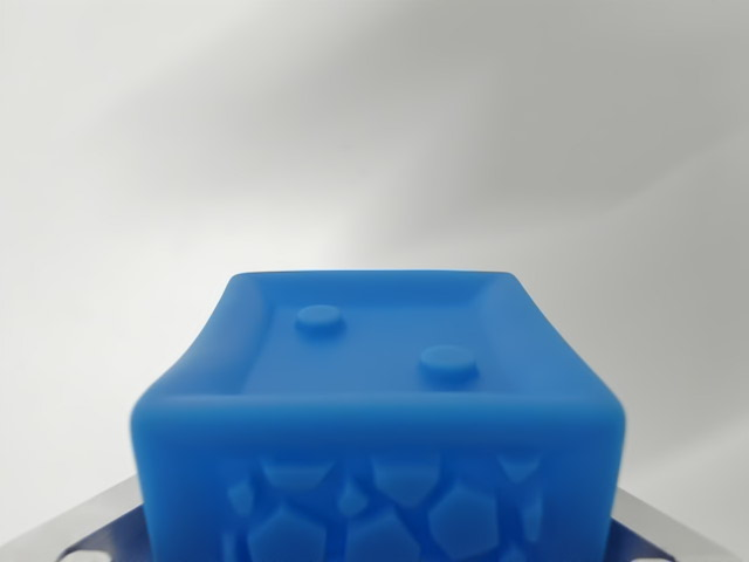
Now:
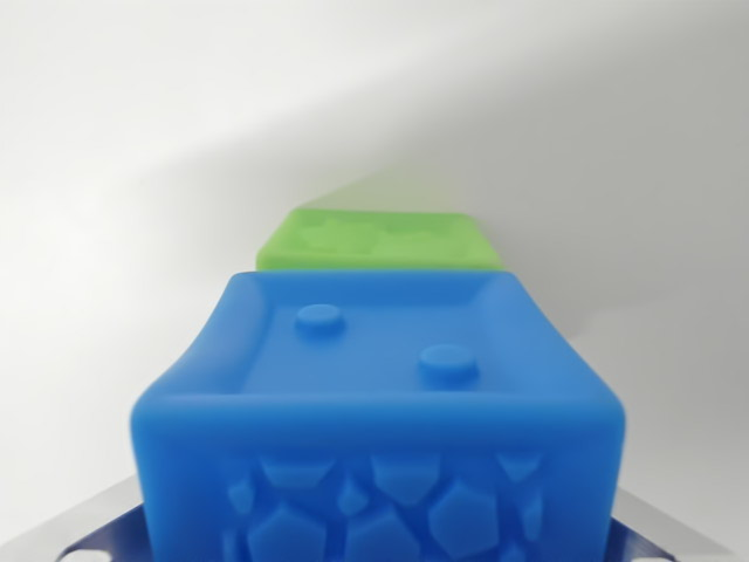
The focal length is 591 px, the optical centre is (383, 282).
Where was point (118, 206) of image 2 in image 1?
out of view
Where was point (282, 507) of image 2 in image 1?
moved
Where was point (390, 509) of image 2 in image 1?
moved
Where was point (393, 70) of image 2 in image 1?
out of view
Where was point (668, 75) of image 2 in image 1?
out of view
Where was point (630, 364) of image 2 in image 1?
out of view
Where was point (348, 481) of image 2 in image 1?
moved
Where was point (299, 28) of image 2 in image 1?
out of view
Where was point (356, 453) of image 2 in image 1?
moved
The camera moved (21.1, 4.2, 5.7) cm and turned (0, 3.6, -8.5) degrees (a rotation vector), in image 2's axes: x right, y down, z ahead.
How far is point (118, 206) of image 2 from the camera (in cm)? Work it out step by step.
In image 1: out of view, so can't triangulate
Estimated depth ≈ 17.3 cm
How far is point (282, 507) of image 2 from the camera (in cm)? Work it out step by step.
In image 1: it moved, so can't triangulate
Estimated depth ≈ 7.0 cm
